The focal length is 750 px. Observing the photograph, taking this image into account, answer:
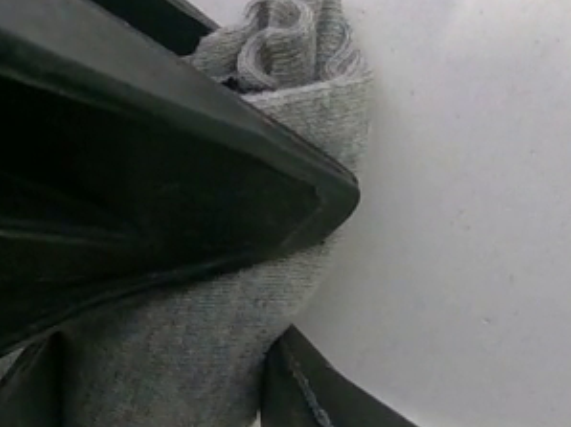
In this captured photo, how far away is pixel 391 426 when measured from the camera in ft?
0.30

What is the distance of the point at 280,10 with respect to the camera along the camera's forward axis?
0.403 feet

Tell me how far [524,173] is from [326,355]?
0.05 meters

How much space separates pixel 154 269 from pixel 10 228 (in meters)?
0.03

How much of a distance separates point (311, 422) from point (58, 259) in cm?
3.7

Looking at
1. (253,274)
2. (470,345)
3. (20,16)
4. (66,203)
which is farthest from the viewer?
(470,345)

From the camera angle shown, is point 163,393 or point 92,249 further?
point 163,393

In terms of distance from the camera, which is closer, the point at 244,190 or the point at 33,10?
the point at 33,10

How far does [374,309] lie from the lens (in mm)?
144

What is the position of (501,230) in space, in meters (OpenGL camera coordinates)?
(0.036, -0.003, -0.133)

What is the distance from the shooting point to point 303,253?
11.8 centimetres

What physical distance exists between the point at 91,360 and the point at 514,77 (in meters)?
0.08

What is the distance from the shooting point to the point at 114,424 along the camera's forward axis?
0.12 m

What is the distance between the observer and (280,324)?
12.5 cm

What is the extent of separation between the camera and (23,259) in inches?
3.45

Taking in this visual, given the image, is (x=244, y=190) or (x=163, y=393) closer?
(x=244, y=190)

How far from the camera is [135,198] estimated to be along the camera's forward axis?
88mm

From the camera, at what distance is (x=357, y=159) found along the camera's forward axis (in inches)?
4.95

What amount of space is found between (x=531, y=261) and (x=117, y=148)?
0.08 meters

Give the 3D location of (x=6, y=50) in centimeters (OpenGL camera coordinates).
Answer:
(-2.3, 1.4, -6.0)

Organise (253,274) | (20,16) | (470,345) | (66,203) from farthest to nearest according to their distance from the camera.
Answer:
(470,345)
(253,274)
(66,203)
(20,16)

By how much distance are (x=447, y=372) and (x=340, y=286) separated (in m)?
0.03

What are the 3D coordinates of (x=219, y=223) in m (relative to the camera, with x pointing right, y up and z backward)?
(-0.009, -0.001, -0.099)
